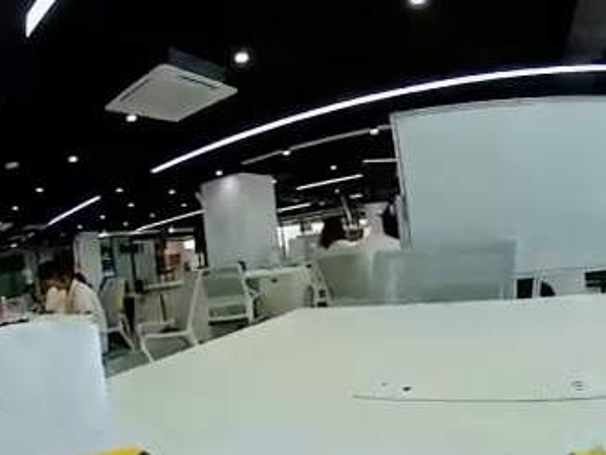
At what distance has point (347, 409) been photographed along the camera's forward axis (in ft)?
1.275

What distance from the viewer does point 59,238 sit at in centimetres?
573.2

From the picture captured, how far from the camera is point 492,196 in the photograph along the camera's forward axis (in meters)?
1.145

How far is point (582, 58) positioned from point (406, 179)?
12.263ft

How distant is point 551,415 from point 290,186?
5592 millimetres

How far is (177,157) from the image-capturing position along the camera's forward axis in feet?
16.880

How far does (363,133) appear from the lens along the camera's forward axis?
5280 mm

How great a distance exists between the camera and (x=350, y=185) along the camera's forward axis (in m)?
5.148

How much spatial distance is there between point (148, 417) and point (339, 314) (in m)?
0.641

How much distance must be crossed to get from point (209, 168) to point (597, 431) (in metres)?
5.554

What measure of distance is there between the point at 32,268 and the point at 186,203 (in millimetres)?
3182

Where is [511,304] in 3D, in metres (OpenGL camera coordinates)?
(0.475, -0.168, -0.786)

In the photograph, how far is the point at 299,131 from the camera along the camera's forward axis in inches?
204.15

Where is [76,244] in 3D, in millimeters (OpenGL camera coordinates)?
(-3662, -130, -5501)

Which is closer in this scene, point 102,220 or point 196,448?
point 196,448

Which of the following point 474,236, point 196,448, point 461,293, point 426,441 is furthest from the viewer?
point 474,236

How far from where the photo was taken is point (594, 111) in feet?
3.311

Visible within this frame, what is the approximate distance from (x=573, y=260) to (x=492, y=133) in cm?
49.8

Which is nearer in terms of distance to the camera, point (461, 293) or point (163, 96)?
point (461, 293)

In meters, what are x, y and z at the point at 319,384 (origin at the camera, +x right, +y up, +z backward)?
(0.019, -0.205, -0.482)

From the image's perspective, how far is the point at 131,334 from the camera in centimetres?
256.5

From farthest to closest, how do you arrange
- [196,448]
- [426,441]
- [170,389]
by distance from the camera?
[170,389]
[196,448]
[426,441]
